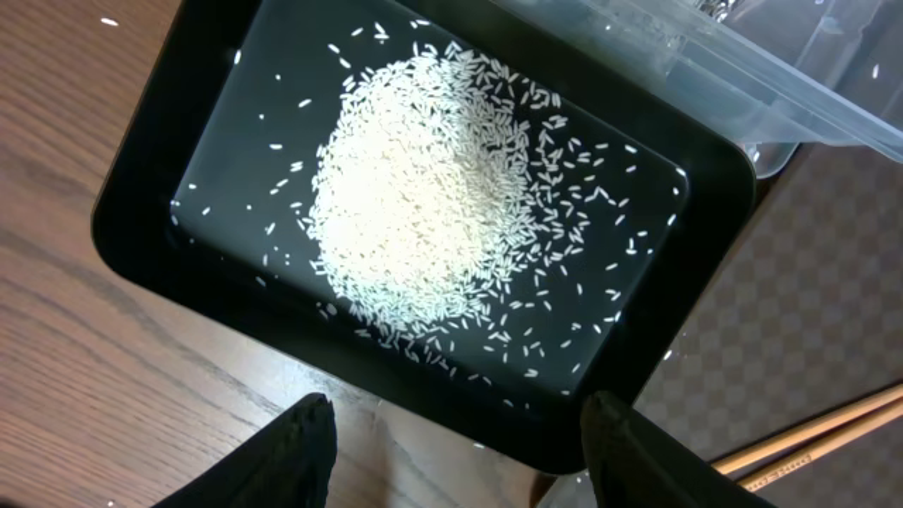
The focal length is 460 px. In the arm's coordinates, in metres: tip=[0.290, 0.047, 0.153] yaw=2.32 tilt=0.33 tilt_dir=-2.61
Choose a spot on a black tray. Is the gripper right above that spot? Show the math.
Black tray: pixel (202, 270)
Spot straight below the gripper: (431, 275)
Gap right in the picture ≈ -0.125 m
Gap up in the picture ≈ 0.003 m
Picture right, in the arm's axes = (cos(yaw), sin(yaw)) = (cos(2.32), sin(2.32)) = (-0.681, 0.732)
Picture up, in the arm's axes = (-sin(yaw), cos(yaw)) = (-0.732, -0.681)
Move = gap right × picture right + gap up × picture up = -0.125 × (-0.681, 0.732) + 0.003 × (-0.732, -0.681) = (0.083, -0.094) m
New position = tip + move = (0.290, 0.047) + (0.083, -0.094) = (0.373, -0.047) m
Length of the move = √(0.083² + (-0.094)²) = 0.125 m
Lined up (within 0.02 m)? 0.125 ≥ 0.02, so no
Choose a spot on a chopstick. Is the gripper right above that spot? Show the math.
Chopstick: pixel (828, 446)
Spot straight below the gripper: (431, 275)
Gap right in the picture ≈ 0.252 m
Gap up in the picture ≈ -0.111 m
Picture right, in the arm's axes = (cos(yaw), sin(yaw)) = (cos(2.32), sin(2.32)) = (-0.681, 0.732)
Picture up, in the arm's axes = (-sin(yaw), cos(yaw)) = (-0.732, -0.681)
Move = gap right × picture right + gap up × picture up = 0.252 × (-0.681, 0.732) + (-0.111) × (-0.732, -0.681) = (-0.090, 0.260) m
New position = tip + move = (0.290, 0.047) + (-0.090, 0.260) = (0.200, 0.307) m
Length of the move = √((-0.090)² + 0.260²) = 0.275 m
Lined up (within 0.02 m)? 0.275 ≥ 0.02, so no
